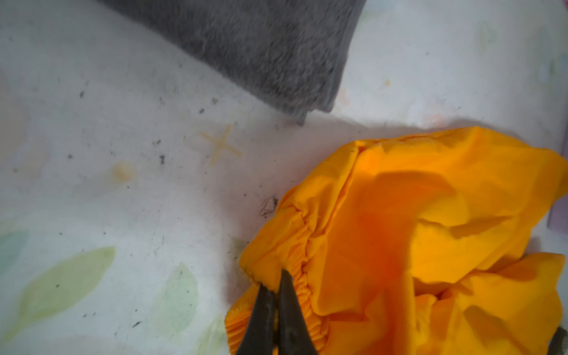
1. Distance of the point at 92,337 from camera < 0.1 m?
No.
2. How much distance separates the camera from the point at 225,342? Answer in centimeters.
15.4 cm.
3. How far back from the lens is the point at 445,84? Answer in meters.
0.234 m.
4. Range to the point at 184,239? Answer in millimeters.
141 mm.
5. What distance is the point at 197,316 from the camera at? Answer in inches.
5.8 in.
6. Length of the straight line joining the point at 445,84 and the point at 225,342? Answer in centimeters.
33.3 cm.
